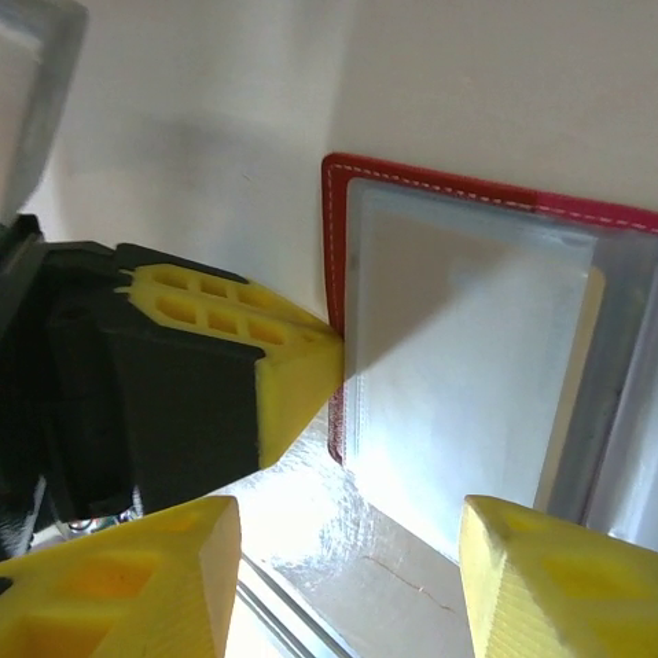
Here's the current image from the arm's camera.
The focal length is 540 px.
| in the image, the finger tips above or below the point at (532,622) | Above |
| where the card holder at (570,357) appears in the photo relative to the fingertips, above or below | Above |
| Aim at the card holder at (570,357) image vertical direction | Up |
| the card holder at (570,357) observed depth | 4.0 inches |
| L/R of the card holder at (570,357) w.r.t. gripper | Right |
